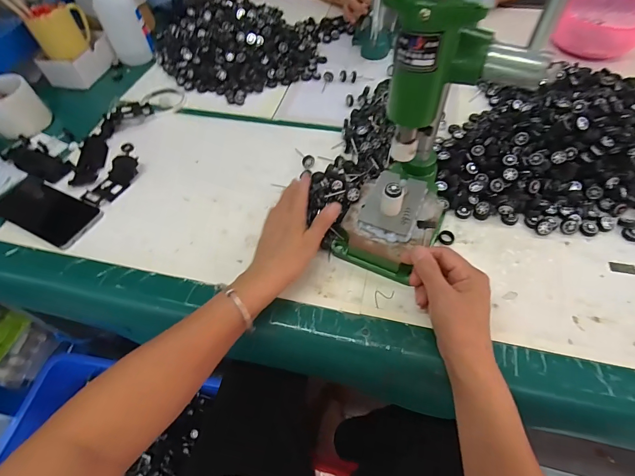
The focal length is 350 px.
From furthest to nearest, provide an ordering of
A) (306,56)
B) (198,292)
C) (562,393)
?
(306,56) → (198,292) → (562,393)

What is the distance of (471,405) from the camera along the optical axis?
315mm

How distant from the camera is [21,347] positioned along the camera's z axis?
779mm

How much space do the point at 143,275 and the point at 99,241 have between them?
0.302 feet

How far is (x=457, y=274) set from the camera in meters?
0.343

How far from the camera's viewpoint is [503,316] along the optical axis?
38.8cm

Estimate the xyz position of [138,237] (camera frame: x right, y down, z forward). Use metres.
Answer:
(-0.243, -0.001, 0.471)

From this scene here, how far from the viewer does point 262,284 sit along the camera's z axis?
1.186 feet

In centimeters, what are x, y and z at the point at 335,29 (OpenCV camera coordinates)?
(4.0, -46.9, 77.7)

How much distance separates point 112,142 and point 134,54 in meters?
0.271

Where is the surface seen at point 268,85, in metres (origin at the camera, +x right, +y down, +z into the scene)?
(-0.096, -0.297, 0.671)

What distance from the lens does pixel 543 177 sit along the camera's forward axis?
466 millimetres

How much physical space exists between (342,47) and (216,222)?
51.6 centimetres

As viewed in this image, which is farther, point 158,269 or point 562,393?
point 158,269

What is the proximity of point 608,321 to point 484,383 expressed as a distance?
0.608 ft

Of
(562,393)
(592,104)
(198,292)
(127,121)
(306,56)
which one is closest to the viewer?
(562,393)

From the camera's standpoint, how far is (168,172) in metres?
0.549

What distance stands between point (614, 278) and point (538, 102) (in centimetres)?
29.5

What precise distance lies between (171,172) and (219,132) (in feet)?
0.382

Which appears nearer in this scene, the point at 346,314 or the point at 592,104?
the point at 346,314

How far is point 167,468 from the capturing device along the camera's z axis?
0.741 metres

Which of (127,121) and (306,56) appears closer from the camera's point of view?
(127,121)

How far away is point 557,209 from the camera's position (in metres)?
0.457
